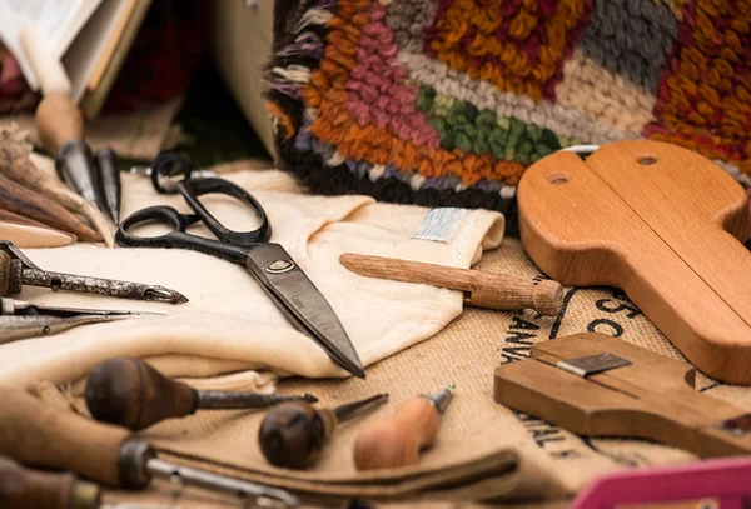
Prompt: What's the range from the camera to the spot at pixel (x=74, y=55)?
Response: roughly 133.8 cm

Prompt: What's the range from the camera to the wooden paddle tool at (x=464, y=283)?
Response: roughly 97.9 cm

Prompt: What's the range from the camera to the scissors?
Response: roughly 99.3 cm

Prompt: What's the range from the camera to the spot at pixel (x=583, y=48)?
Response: roughly 114.2 cm

